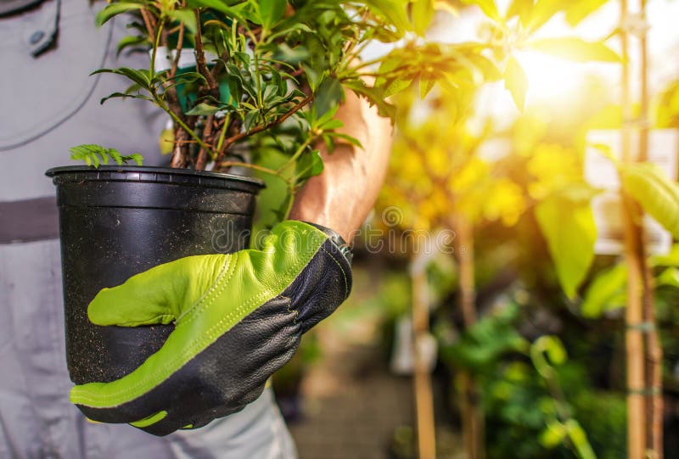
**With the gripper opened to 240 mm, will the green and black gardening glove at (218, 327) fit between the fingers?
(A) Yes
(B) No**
A

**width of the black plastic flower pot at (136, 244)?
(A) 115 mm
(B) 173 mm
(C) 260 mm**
B

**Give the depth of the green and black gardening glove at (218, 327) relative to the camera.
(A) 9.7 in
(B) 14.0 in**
B

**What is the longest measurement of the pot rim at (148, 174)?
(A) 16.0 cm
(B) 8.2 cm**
A

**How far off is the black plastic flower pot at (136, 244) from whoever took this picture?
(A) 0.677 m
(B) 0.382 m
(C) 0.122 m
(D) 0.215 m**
B

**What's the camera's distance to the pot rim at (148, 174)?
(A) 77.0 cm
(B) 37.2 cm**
B

